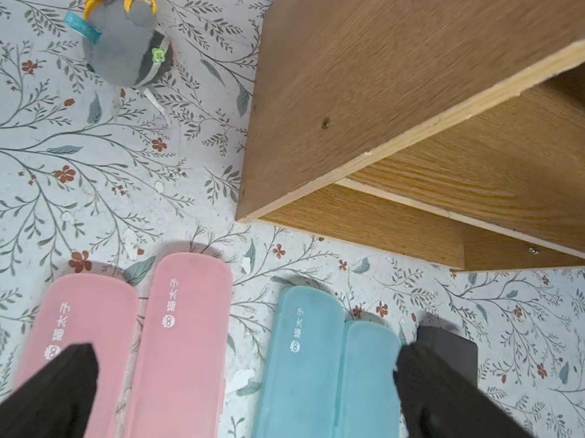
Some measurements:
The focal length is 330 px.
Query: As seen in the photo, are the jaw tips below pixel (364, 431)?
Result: No.
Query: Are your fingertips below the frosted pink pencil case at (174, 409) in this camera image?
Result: No.
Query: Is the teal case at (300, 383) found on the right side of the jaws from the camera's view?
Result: Yes.
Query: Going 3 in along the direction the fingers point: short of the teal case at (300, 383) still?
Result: Yes.
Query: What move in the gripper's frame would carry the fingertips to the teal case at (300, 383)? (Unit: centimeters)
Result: Right: 4.3 cm, down: 23.0 cm, forward: 14.0 cm.
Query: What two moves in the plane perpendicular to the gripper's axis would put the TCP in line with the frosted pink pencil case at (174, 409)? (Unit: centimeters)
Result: Left: 6.9 cm, down: 20.9 cm.
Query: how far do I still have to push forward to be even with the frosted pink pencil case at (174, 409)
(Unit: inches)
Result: 4.2 in.
